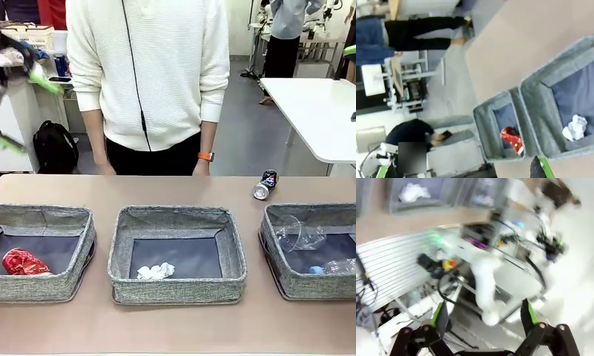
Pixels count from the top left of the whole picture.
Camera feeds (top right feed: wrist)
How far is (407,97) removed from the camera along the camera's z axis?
539.6cm

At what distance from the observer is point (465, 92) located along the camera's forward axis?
3.47 metres

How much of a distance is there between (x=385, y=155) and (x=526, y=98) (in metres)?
0.41

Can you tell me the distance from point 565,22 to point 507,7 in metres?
0.26

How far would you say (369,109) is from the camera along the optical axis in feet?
20.16

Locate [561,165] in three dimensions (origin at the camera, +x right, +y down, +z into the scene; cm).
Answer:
(25.3, 21.4, 66.4)

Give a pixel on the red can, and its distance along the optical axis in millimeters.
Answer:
(510, 137), 809 millimeters

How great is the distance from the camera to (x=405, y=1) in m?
2.83

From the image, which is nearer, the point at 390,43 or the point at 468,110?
the point at 390,43

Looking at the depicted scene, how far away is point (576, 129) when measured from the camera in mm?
567

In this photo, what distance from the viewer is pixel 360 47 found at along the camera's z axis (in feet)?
7.82

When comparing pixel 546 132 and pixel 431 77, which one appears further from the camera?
pixel 431 77

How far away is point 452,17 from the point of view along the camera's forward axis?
10.079 ft

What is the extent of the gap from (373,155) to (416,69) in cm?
475.5

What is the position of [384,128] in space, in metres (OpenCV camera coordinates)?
(-2.343, 1.011, 6.106)

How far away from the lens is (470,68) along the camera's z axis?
112.7cm

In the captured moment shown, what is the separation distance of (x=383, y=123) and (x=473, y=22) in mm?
4280

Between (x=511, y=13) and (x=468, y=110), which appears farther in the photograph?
(x=468, y=110)
